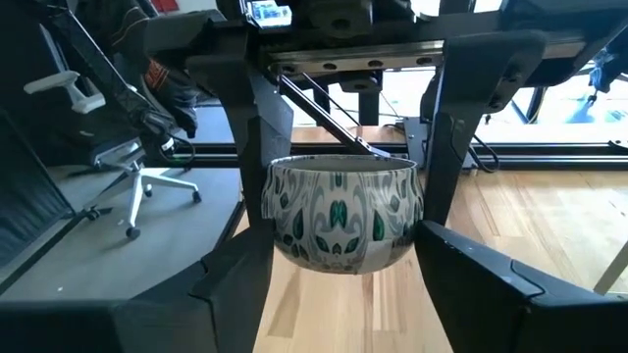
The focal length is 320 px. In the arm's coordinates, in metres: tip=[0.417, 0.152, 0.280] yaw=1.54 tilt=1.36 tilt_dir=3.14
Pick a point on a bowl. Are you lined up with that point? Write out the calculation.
Bowl: pixel (342, 216)
Going straight down, the gripper lands at: (351, 230)
Offset right in the picture ≈ -0.002 m
Offset up in the picture ≈ -0.008 m (measured parallel to the ground, though from here the point appears above the landing spot)
Picture right, in the arm's axes = (cos(yaw), sin(yaw)) = (cos(1.54), sin(1.54)) = (0.031, 1.000)
Picture up, in the arm's axes = (-sin(yaw), cos(yaw)) = (-1.000, 0.031)
Move = offset right · picture right + offset up · picture up = -0.002 · (0.031, 1.000) + (-0.008) · (-1.000, 0.031) = (0.008, -0.002) m
Goal = tip + move = (0.417, 0.152) + (0.008, -0.002) = (0.425, 0.150) m
Distance to move = √(0.008² + (-0.002)²) = 0.008 m
Lined up (within 0.02 m)? 0.008 < 0.02, so yes
